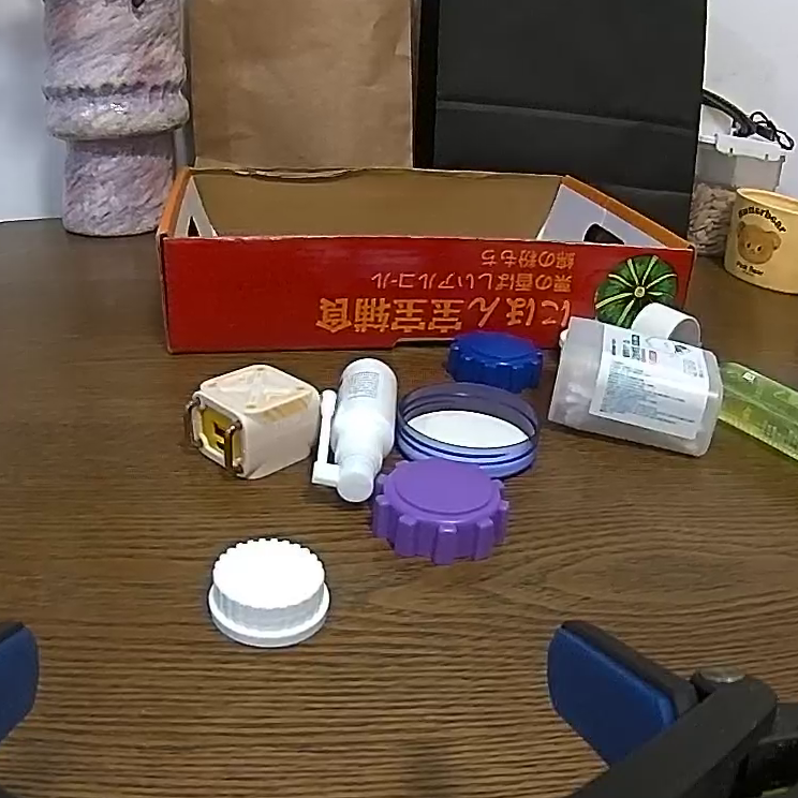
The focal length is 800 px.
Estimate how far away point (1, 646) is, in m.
0.13
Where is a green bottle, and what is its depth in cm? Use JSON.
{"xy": [788, 429], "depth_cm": 36.1}
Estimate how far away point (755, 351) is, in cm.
50.2
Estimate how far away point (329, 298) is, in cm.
45.8
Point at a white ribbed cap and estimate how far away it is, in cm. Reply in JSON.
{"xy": [268, 592], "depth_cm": 26.1}
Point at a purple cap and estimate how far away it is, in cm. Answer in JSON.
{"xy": [440, 510], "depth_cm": 29.9}
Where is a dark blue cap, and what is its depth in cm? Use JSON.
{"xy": [493, 361], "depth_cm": 42.7}
